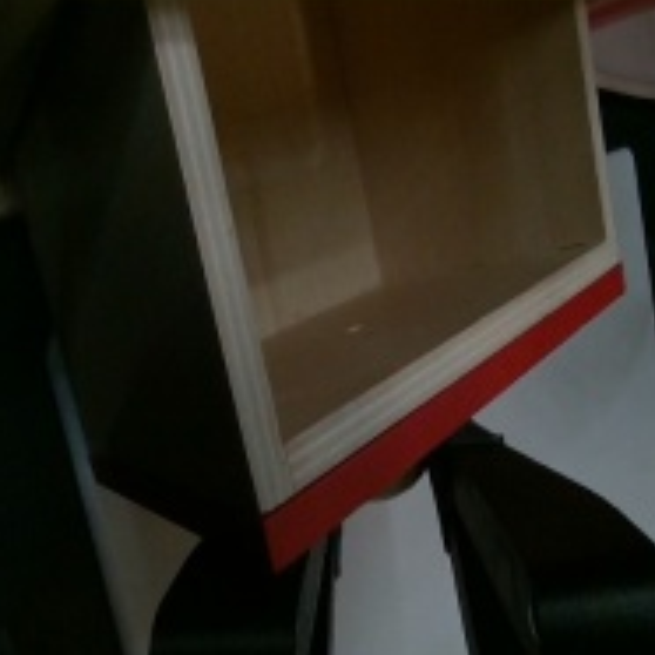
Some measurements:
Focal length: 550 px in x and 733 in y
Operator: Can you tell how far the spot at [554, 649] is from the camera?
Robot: That's 6.7 cm.
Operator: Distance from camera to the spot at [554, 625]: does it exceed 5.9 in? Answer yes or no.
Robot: No.
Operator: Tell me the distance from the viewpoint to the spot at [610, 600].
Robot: 6.8 cm or so.
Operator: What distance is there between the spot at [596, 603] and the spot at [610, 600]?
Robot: I'd say 0.2 cm.
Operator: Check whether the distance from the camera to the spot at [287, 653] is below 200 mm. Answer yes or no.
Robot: Yes.
